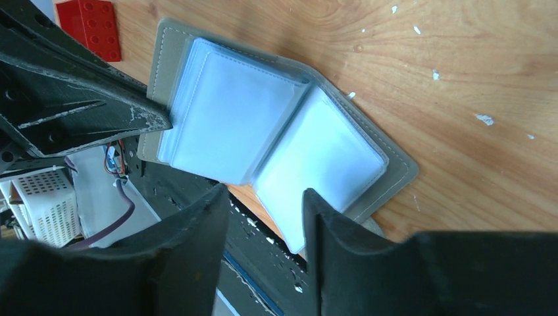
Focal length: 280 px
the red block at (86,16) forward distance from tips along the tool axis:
0.223 metres
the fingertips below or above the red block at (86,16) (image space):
below
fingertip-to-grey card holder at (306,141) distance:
0.036 metres
